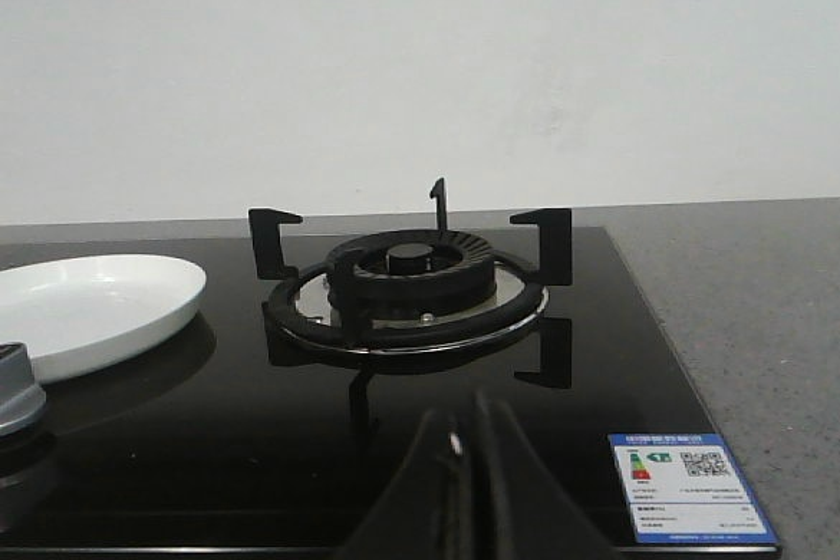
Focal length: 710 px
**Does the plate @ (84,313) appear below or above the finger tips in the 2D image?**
above

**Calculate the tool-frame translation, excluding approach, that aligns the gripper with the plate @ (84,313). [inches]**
9.8 in left; 4.8 in down

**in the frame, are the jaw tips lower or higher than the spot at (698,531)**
higher

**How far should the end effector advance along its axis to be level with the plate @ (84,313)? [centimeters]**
32.6 cm

